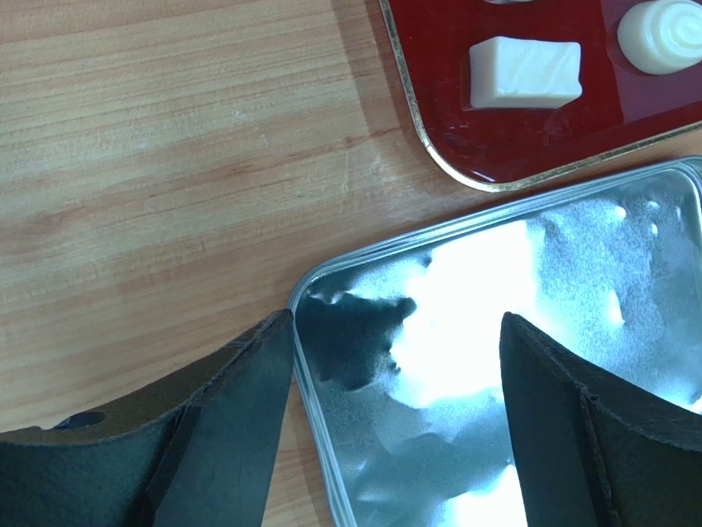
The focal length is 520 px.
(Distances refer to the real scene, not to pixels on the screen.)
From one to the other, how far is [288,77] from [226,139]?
2.8 cm

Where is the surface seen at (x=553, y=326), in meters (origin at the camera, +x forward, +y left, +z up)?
(0.195, -0.079, -0.025)

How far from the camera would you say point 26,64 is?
0.153 meters

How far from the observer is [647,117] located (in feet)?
0.633

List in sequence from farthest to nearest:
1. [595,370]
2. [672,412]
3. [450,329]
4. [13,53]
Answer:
[450,329] → [13,53] → [595,370] → [672,412]

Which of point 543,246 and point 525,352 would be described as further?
point 543,246

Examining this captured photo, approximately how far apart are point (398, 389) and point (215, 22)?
0.134 m

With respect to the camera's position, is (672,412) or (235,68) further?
(235,68)

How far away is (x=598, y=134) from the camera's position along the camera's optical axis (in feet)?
0.620

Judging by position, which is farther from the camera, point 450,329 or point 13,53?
point 450,329

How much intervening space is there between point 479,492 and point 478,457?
14 millimetres

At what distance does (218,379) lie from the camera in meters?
0.096

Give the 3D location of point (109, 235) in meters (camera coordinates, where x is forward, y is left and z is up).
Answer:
(0.162, 0.072, 0.008)

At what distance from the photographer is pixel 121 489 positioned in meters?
0.060

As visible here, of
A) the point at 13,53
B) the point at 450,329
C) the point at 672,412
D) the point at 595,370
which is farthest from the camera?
the point at 450,329

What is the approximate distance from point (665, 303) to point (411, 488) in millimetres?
129

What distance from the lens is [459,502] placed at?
0.194 metres

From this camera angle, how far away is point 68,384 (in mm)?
163

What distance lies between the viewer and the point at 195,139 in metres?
0.164

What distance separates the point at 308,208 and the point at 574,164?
0.091 metres

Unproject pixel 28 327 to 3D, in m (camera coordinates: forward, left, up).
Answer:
(0.160, 0.094, -0.019)

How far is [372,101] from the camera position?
0.173m

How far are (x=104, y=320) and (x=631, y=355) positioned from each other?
19.6 cm
